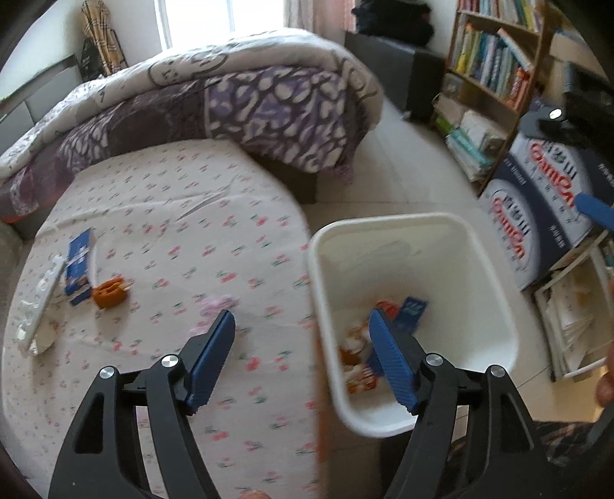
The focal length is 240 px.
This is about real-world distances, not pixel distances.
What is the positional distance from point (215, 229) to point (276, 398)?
0.615 ft

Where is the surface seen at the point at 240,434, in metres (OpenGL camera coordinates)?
(-0.050, -0.146, -0.147)

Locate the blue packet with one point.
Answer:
[78,264]

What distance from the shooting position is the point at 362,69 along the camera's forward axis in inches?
15.73

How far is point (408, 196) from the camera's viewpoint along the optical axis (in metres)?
0.650

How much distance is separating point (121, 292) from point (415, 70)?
1.163 metres

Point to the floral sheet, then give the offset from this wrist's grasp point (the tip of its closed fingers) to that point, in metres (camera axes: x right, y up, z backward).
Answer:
[172,214], offset (-0.165, 0.085, -0.136)

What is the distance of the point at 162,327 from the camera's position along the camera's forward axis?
194mm

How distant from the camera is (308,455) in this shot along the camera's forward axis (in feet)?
0.446

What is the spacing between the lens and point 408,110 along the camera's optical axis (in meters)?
0.881

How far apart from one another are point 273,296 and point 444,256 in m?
0.254

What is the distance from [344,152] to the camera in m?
0.420

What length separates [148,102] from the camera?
1.121ft

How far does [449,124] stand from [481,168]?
0.306 metres

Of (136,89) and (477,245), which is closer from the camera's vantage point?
(477,245)

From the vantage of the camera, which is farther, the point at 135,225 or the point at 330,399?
the point at 135,225

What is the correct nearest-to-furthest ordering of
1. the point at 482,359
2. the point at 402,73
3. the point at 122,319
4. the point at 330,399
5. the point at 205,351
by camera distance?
the point at 205,351 → the point at 330,399 → the point at 122,319 → the point at 482,359 → the point at 402,73

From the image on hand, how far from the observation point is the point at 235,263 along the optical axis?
23.0 cm

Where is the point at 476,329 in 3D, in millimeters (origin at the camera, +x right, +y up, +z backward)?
(233, -102, -243)
